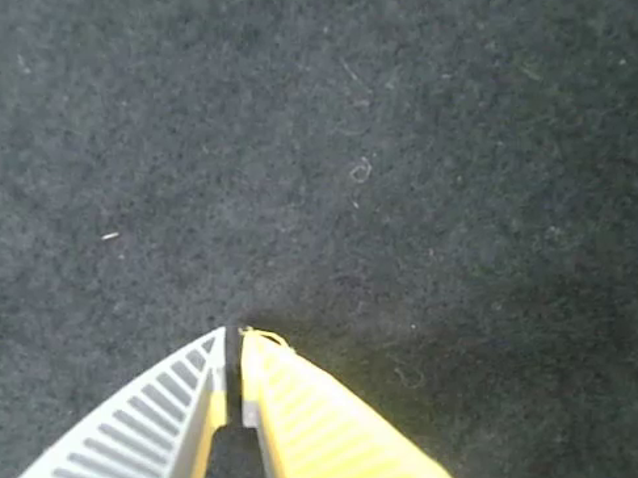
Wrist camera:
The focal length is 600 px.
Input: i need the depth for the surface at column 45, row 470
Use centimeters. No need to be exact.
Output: 8 centimeters.
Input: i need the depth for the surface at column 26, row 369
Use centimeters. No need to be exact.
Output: 12 centimeters.
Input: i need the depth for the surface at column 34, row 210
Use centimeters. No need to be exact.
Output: 12 centimeters.
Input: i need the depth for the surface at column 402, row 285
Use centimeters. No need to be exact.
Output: 13 centimeters.
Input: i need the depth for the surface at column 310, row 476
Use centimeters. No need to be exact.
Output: 9 centimeters.
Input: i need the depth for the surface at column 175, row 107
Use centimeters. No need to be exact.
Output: 12 centimeters.
